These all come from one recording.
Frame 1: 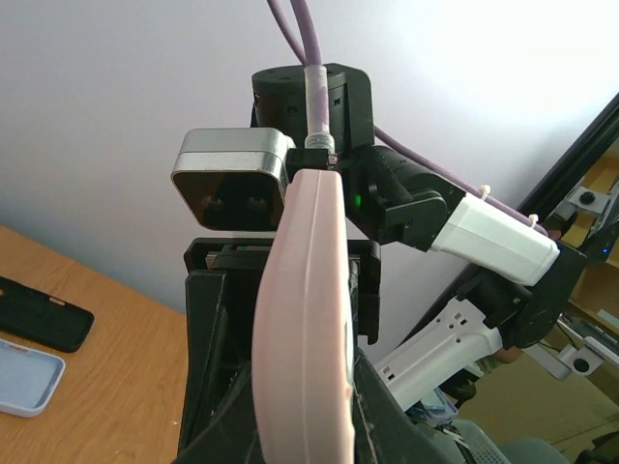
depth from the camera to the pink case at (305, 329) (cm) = 6.1
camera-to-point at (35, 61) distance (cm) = 57.5
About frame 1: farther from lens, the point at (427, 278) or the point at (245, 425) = point at (427, 278)
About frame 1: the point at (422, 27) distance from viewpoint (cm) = 59.5
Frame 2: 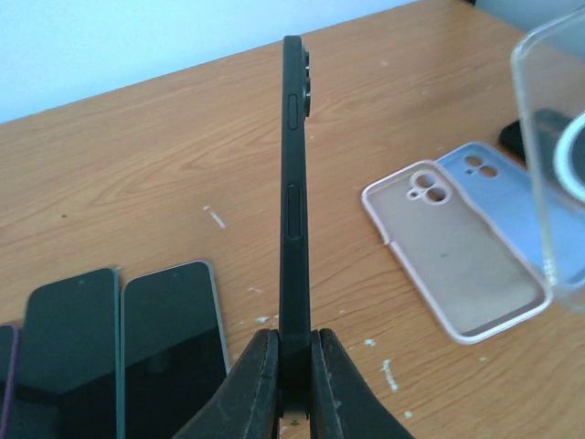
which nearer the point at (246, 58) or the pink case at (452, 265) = pink case at (452, 265)
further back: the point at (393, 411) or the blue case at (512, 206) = blue case at (512, 206)
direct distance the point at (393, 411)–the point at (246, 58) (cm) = 45.8
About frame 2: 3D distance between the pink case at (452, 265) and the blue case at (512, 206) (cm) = 9.0
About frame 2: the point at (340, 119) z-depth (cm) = 40.0
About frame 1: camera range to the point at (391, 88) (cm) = 62.4
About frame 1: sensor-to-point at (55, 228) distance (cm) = 66.1
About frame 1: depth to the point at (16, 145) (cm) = 61.2
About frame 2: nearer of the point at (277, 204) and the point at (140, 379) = point at (140, 379)
